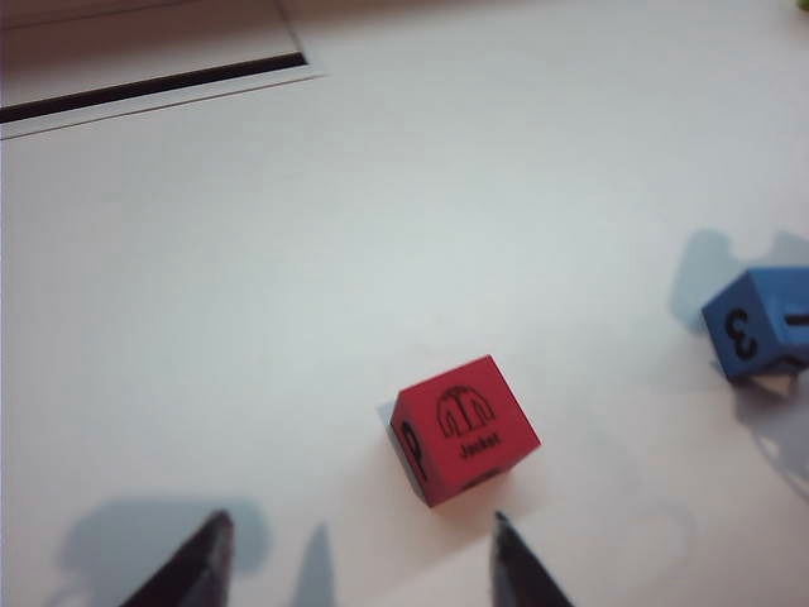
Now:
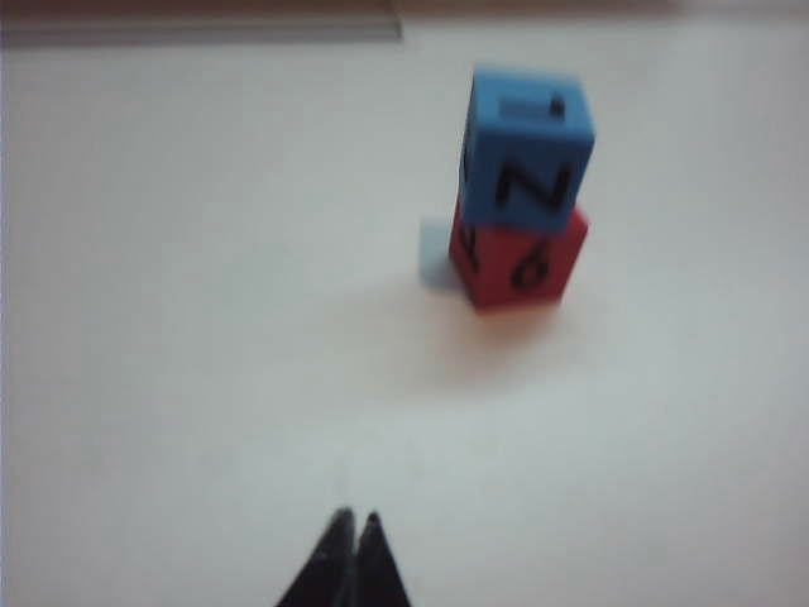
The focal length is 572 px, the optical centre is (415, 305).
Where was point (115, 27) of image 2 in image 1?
out of view
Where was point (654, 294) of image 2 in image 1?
[603, 439]
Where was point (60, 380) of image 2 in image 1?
out of view
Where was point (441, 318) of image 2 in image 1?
[394, 524]
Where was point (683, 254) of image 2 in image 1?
[630, 373]
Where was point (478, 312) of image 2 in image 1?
[431, 507]
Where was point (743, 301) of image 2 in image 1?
[688, 430]
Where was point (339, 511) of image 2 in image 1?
on the gripper
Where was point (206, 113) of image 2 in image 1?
[80, 236]
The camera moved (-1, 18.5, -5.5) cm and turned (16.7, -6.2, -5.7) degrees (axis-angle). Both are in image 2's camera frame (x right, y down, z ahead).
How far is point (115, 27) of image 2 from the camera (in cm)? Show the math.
Same point in image 1: out of view, so can't triangulate
Depth by eye ≈ 49.9 cm
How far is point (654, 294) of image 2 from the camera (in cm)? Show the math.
Same point in image 1: (603, 439)
Lens distortion: small
Corrected for the turn = (603, 439) rotated by (-16.7, 6.2, 5.7) degrees = (679, 671)
Parallax in y = 671 - 294 = 377 px
Pixels from centre = 671 - 305 = 366 px
Depth = (focal length × move down - pixels from centre × move ahead) / parallax = (572 × 18.5 - 366 × (-5.5)) / 377 = (10582 - (-2013)) / 377 = 12595 / 377 = 33.4 cm
